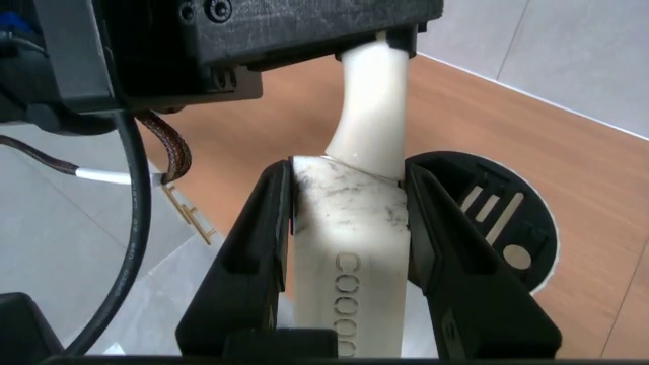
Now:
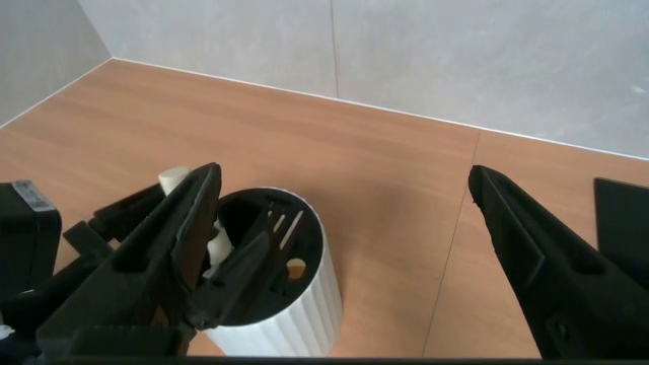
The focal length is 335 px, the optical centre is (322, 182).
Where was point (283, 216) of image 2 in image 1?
[495, 196]
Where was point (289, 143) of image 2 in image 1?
[434, 117]
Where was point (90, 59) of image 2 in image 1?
out of view
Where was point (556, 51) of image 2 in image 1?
out of view
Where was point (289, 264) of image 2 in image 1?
[508, 250]
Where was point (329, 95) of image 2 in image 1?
[489, 74]
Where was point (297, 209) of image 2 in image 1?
[516, 189]
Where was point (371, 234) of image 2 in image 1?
hidden
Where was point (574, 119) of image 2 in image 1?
out of view
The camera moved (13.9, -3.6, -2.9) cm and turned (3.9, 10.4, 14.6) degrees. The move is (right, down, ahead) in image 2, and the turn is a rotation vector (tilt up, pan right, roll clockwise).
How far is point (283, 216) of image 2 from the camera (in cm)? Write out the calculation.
Match in image 1: (495, 196)
Lens distortion: small
With the camera's turn undone = (495, 196) rotated by (-3.9, -10.4, -14.6) degrees = (425, 183)
Disparity in x = 425 - 283 = 142 px
Pixels from centre = 425 - 322 = 103 px
Depth = (focal length * move right - pixels from centre * move ahead) / disparity = (335 * 13.9 - 103 * (-2.9)) / 142 = (4656.5 - (-298.7)) / 142 = 4955.2 / 142 = 34.9 cm
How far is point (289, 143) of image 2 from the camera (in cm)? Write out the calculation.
Match in image 1: (434, 117)
Lens distortion: small
With the camera's turn undone = (434, 117) rotated by (-3.9, -10.4, -14.6) degrees = (353, 125)
Disparity in x = 353 - 289 = 64 px
Pixels from centre = 353 - 322 = 31 px
Depth = (focal length * move right - pixels from centre * move ahead) / disparity = (335 * 13.9 - 31 * (-2.9)) / 64 = (4656.5 - (-89.9)) / 64 = 4746.4 / 64 = 74.2 cm
